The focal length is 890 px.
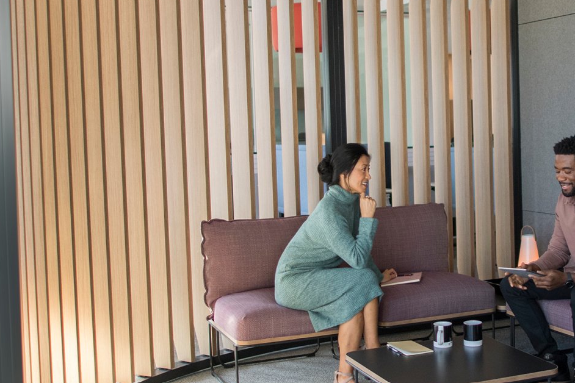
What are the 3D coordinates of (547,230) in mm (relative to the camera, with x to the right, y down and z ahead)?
(1846, 283, 6129)

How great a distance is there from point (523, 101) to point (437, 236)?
136 centimetres

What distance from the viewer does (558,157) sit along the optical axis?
4.90 metres

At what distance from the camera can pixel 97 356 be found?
4858 millimetres

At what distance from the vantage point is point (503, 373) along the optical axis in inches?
149

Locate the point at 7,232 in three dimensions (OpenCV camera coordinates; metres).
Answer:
(-0.99, 0.14, 3.38)

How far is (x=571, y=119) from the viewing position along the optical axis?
231 inches

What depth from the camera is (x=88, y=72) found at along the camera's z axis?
4682mm

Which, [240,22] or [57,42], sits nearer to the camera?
[57,42]

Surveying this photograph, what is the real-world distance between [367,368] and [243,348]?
5.76 ft

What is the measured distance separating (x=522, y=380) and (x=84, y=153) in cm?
245

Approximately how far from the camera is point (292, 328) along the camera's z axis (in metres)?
4.75

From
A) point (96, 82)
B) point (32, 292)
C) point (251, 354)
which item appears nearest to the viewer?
point (32, 292)

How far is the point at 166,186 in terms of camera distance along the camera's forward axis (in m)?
5.32

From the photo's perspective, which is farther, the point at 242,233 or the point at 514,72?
the point at 514,72

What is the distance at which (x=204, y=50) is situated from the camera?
215 inches

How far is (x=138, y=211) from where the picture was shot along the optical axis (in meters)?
5.08

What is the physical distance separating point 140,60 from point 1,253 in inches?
79.0

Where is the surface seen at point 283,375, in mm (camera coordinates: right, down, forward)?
(-14, 1083, 5292)

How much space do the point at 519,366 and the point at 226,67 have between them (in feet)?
8.81

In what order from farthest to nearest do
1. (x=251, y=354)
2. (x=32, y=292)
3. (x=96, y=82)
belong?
(x=251, y=354) → (x=96, y=82) → (x=32, y=292)

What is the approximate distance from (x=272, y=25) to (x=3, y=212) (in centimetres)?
276

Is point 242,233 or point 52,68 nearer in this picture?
point 52,68
